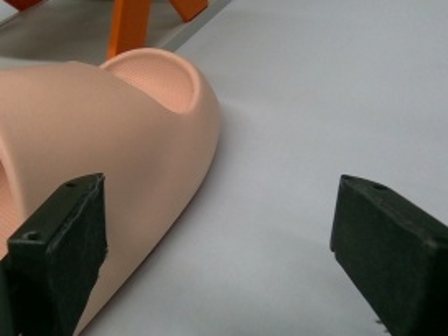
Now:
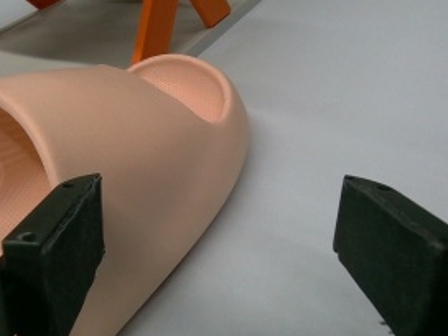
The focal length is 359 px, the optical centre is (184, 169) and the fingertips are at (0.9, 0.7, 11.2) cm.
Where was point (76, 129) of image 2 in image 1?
[35, 123]
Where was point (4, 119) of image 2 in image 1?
out of view
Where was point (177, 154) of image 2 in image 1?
[141, 144]
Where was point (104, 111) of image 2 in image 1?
[65, 105]
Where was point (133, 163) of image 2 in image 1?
[94, 155]
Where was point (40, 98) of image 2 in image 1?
[1, 95]
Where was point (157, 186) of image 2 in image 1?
[121, 177]
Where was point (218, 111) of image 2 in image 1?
[186, 102]
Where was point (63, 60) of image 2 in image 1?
[42, 60]
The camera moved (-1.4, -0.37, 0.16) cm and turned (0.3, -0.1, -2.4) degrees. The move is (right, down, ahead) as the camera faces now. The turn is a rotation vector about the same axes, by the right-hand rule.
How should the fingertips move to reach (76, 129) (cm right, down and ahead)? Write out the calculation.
Match in image 1: (35, 123)
Lens distortion: small
With the camera's turn undone = (35, 123) rotated by (-0.3, 0.1, 2.4) degrees = (38, 119)
Disparity in x = 38 − 76 = -38 px
Pixels from centre = 38 − 184 = -146 px
Depth = (focal length × move right − pixels from centre × move ahead) / disparity = (359 × (-1.4) − (-146) × 0.16) / (-38) = (-502.6 − (-23.36)) / (-38) = -479.24 / (-38) = 12.6 cm
Right of the camera = (x − centre x) × depth / focal length = (76 − 184) × 12.6 / 359 = -3.8 cm
Down from the camera = (y − centre y) × depth / focal length = (129 − 169) × 12.6 / 359 = -1.4 cm
Offset = (right, down, depth) − fingertips = (-3.8, -1.4, 12.6) − (0.9, 0.7, 11.2) = (-4.7, -2.1, 1.4) cm
Would closing now pinch that exact spot? no
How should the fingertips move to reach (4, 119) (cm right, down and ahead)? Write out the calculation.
Match in image 1: out of view, so can't triangulate
Depth by eye ≈ 16.2 cm
Right of the camera = (x − centre x) × depth / focal length = (4 − 184) × 16.2 / 359 = -8.1 cm
Down from the camera = (y − centre y) × depth / focal length = (119 − 169) × 16.2 / 359 = -2.3 cm
Offset = (right, down, depth) − fingertips = (-8.1, -2.3, 16.2) − (0.9, 0.7, 11.2) = (-9.0, -3.0, 5.0) cm
Would closing now pinch that exact spot? no
